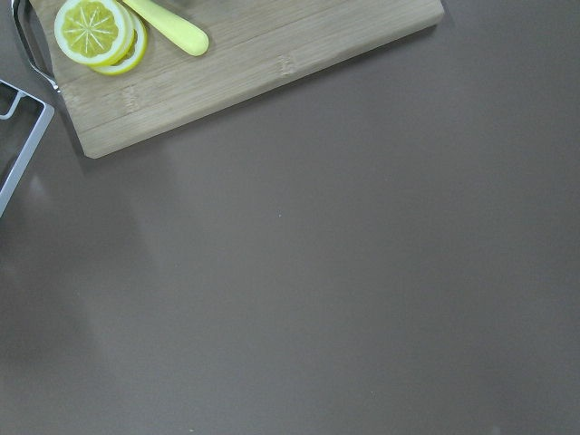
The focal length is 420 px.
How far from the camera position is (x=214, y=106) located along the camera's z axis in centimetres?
35.7

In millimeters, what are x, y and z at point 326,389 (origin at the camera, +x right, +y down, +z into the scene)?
(32, 148, 368)

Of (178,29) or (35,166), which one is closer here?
(178,29)

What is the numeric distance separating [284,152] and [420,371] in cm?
22.6

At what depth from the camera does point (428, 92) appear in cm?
37.2

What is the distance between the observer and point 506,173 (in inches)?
14.60

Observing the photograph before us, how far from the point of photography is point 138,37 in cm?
34.8

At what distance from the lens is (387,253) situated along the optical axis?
1.213ft

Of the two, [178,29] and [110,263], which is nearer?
[178,29]

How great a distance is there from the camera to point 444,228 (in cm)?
37.0

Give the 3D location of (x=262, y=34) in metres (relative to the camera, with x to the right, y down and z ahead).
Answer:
(-0.024, -0.157, 0.356)

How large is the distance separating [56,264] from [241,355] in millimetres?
181

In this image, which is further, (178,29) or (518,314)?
(518,314)

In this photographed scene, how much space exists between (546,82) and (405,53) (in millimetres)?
127

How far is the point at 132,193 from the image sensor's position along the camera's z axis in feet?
1.214

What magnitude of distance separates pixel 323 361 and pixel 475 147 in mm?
230

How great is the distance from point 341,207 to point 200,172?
0.127 m

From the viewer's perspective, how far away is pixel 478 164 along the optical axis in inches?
14.60

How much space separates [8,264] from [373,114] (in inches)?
13.66

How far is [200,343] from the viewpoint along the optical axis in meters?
0.368

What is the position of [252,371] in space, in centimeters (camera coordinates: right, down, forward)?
(-3.3, 13.2, 36.8)
